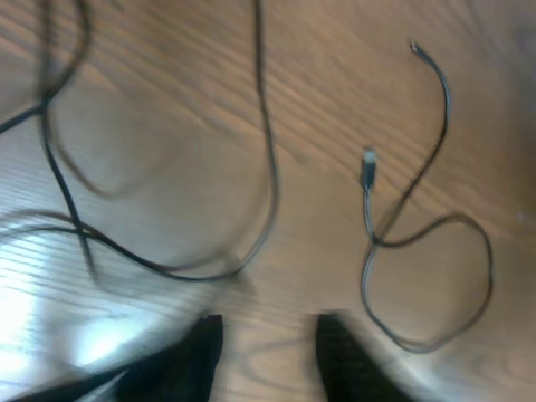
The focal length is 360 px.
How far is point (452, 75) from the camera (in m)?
0.415
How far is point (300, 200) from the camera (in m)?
0.372
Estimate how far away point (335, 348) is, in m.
0.075
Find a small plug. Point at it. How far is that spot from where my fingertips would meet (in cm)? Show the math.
Where the fingertips would meet: pixel (265, 330), depth ≈ 9.5 cm
Small plug: pixel (370, 154), depth ≈ 39.2 cm
Ahead = object depth - fingertip depth = 39.2 - 9.5 = 29.7 cm
Right of the fingertips ≈ 11.0 cm
Down from the fingertips ≈ -8.4 cm
Distance = √(ahead² + right² + down²) = √(29.7² + 11.0² + (-8.4)²) = 32.8 cm
